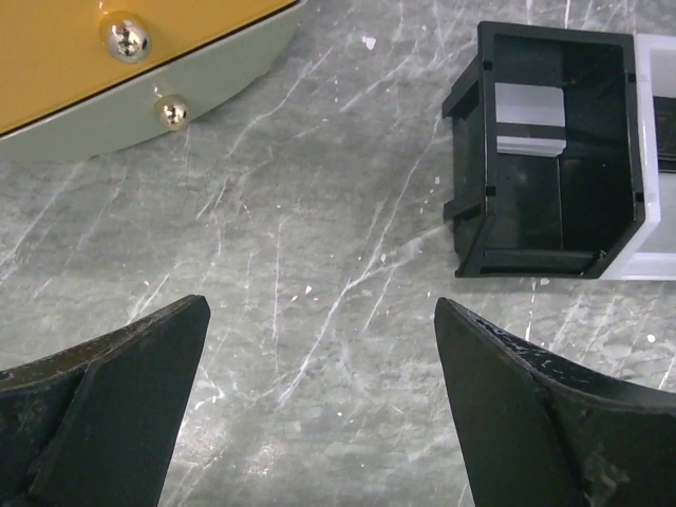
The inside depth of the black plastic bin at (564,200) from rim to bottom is 3.0 inches.
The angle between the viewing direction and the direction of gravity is 9°.
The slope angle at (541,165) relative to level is 1°.
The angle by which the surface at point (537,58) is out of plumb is 3°.
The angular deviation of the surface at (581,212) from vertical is 3°.
